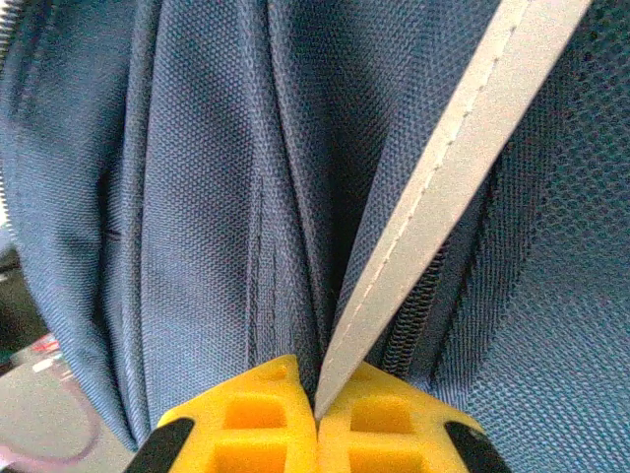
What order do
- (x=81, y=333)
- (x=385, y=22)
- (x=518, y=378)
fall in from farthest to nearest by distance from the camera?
(x=81, y=333) > (x=518, y=378) > (x=385, y=22)

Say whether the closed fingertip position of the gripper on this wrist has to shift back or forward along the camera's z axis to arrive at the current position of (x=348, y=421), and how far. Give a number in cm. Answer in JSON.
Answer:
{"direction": "back", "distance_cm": 3.0}

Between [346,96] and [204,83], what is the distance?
0.04 m

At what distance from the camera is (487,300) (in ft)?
0.33

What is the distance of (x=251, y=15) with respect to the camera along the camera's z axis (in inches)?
3.02

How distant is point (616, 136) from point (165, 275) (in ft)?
0.39

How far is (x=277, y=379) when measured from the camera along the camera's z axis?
0.08 m

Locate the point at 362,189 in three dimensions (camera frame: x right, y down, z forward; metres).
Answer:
(0.012, -0.011, 0.092)

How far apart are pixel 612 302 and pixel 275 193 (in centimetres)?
8.7

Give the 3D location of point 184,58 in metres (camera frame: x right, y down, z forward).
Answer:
(-0.031, -0.043, 0.093)

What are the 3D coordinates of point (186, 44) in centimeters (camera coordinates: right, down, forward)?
(-3.0, -4.5, 9.2)

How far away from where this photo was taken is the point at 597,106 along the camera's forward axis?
0.266 ft

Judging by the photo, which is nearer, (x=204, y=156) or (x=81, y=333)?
(x=204, y=156)

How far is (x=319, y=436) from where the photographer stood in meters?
0.06

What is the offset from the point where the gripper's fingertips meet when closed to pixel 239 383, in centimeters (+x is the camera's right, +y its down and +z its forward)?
(-1.6, -0.5, -1.9)

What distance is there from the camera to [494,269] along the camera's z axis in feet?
0.33

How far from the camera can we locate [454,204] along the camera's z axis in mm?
57

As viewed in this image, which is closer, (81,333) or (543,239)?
(543,239)

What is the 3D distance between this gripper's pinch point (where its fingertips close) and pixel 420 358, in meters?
0.03

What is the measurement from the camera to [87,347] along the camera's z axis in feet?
0.48

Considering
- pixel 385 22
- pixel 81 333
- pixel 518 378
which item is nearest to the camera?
pixel 385 22

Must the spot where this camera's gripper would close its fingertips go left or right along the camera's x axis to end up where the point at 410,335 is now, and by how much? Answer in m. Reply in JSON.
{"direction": "right", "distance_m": 0.024}

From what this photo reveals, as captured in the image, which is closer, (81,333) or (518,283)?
(518,283)

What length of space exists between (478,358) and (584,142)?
0.06 m

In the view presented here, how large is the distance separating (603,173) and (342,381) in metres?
0.07

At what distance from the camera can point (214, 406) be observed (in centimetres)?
6.7
